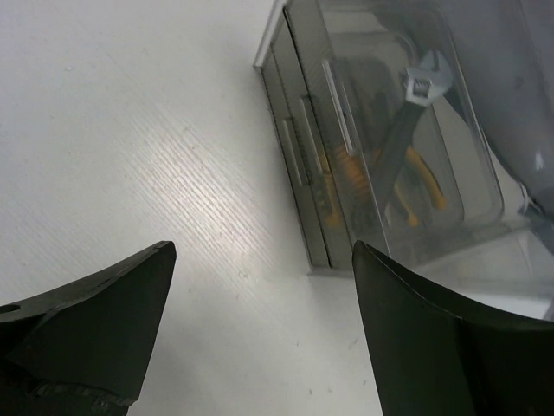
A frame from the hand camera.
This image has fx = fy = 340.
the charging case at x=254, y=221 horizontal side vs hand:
No charging case in view.
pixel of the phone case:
No phone case in view.
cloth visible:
No.
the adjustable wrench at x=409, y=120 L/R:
Right.
